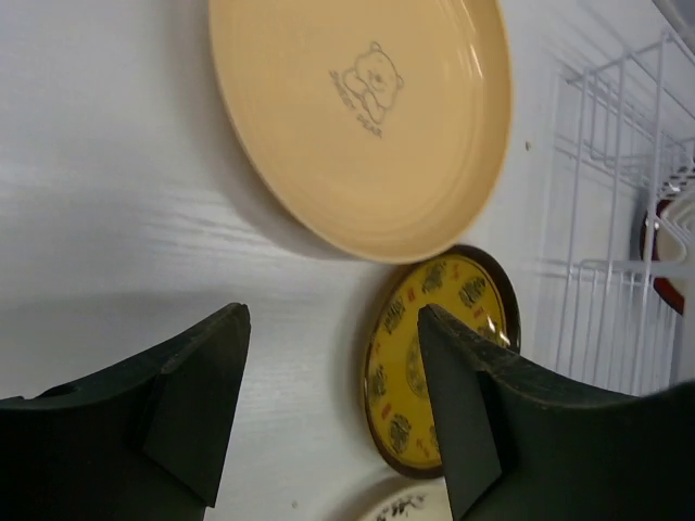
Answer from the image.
Question: Guess how far the orange-yellow plate at (358,109) is from the lens. Round it.
Answer: Approximately 0.23 m

Question: Note to self: check how much farther the brown-and-gold plate at (400,364) is from the camera than the spot at pixel (346,58). Round it.
Answer: Approximately 0.04 m

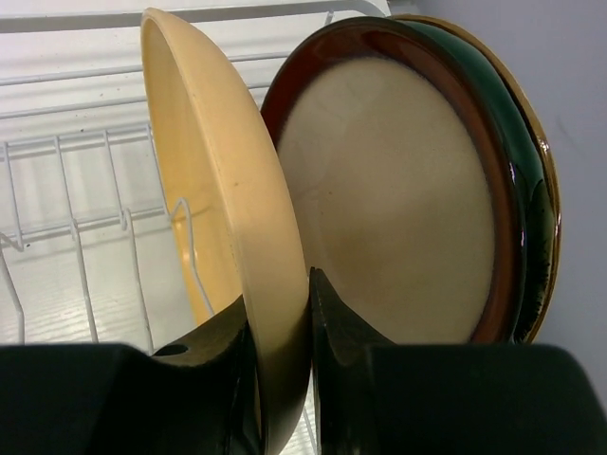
Question: Guess how far the red-rimmed plate at (398,199) is from the lens. Round it.
Answer: Approximately 0.19 m

Question: Note to self: check how much farther the spot at pixel (536,95) is from the camera than the orange-yellow plate at (204,190). Round it.
Answer: Approximately 0.11 m

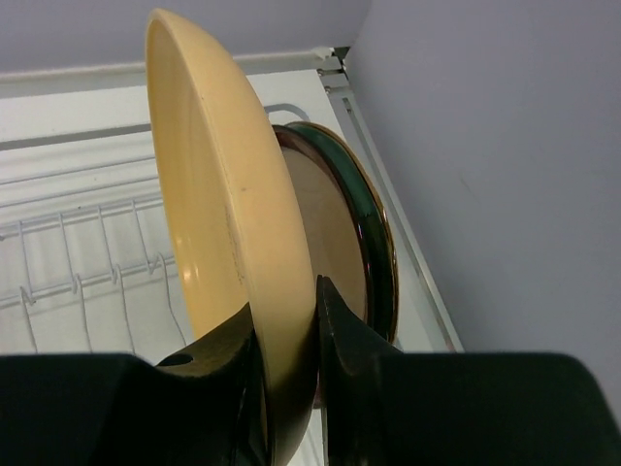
Question: Guess how far the spot at pixel (539,336) is from the lens. Round it.
Answer: Approximately 0.36 m

Question: Note to self: check how much farther the spot at pixel (458,256) is from the camera than the spot at pixel (126,350). Round it.
Answer: Approximately 0.09 m

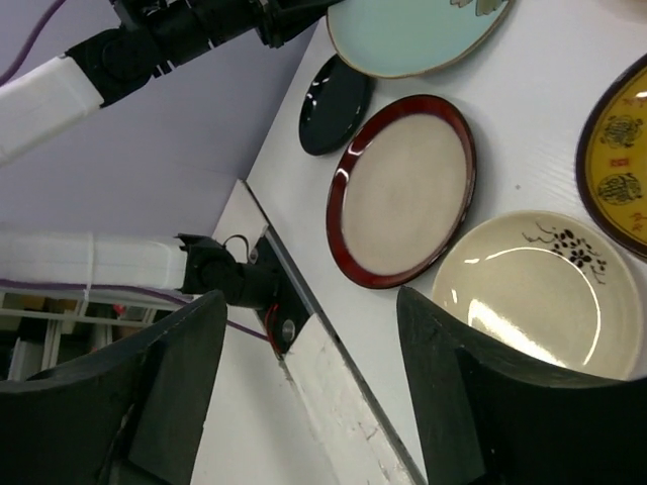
Question: Guess how far the brown-and-gold plate at (617,152) is from the lens. Round it.
Answer: Approximately 0.26 m

Question: Note to self: check how much farther the spot at pixel (88,169) is from the camera than the cream plate at (536,293). Round it.
Answer: Approximately 0.39 m

